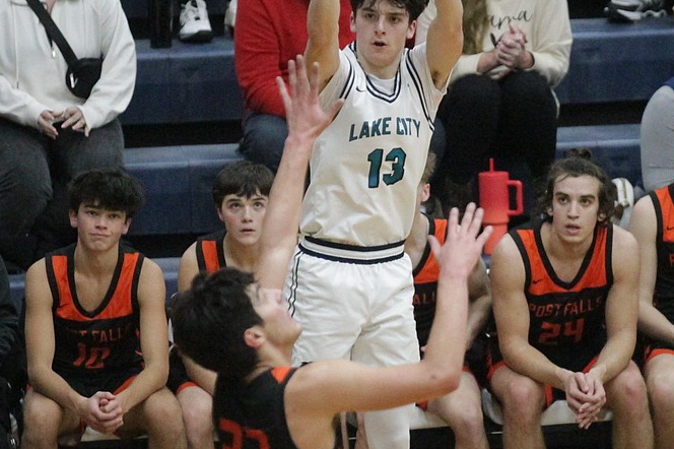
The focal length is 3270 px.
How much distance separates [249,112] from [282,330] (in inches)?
258

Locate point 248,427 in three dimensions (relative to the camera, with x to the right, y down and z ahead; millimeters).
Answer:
(-214, 489, 7915)

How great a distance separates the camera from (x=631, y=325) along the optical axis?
12700mm

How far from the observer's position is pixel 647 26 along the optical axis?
1688 centimetres

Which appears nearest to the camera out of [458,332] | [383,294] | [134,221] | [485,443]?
[458,332]

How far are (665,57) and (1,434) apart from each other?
18.7 ft

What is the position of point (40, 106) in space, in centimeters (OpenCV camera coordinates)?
(-125, -50, 1377)

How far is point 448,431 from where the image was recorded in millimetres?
12962

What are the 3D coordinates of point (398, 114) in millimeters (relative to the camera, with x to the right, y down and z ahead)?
(197, -354, 10511)

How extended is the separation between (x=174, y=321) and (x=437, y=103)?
9.46 ft

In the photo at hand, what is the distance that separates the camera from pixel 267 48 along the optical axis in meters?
14.3

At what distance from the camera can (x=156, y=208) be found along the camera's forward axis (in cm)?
1523

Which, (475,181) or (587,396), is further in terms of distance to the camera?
(475,181)

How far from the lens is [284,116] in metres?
14.3

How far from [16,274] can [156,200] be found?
1296mm

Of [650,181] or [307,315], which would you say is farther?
[650,181]

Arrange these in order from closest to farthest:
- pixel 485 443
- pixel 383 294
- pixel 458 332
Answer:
pixel 458 332 → pixel 383 294 → pixel 485 443

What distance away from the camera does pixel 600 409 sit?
1261cm

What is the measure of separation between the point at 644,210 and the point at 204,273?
516 cm

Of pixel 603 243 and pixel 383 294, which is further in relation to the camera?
pixel 603 243

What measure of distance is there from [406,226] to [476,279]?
8.05ft

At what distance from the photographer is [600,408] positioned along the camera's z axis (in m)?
12.5

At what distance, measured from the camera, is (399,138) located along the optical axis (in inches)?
413
